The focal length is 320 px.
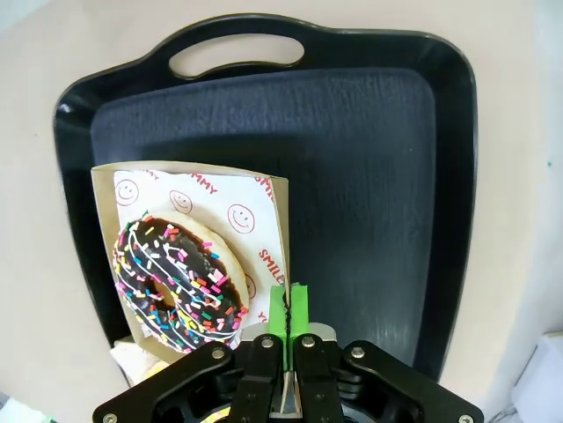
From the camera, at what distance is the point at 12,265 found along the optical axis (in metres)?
0.277

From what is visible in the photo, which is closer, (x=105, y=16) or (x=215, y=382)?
(x=215, y=382)

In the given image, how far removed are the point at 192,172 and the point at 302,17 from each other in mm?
124

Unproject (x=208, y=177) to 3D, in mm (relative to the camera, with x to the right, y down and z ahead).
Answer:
(-37, -21, 153)

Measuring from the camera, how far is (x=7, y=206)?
9.88 inches

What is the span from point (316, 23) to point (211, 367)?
19.8 cm

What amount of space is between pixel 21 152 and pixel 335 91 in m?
0.289

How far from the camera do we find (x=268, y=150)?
0.664 feet

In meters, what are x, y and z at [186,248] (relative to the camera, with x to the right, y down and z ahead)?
(-0.048, 0.015, 0.153)

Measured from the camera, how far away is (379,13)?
0.170m

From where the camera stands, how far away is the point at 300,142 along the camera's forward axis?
0.199 metres

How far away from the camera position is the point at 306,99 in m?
0.190

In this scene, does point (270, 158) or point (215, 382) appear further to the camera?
point (270, 158)

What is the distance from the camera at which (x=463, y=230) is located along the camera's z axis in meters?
0.182

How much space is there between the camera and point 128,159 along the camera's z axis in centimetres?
21.4

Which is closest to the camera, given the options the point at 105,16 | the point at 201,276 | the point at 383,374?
the point at 383,374

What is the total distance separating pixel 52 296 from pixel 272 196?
297mm
